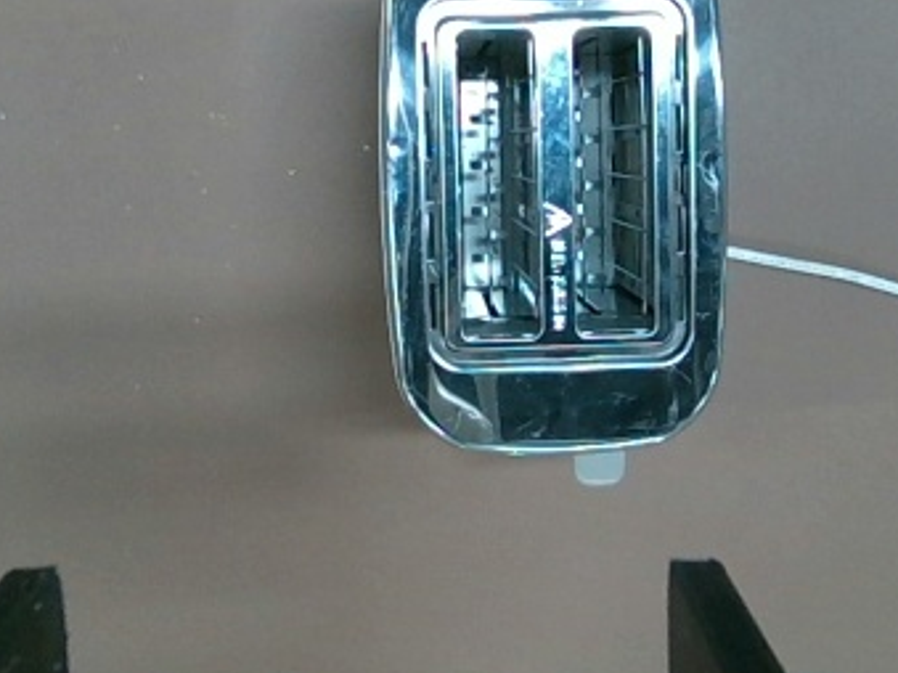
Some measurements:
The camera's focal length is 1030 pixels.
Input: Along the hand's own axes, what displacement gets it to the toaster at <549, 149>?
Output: Right 2.6 in, up 2.0 in, forward 12.1 in
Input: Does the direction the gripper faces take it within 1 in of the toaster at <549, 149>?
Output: No
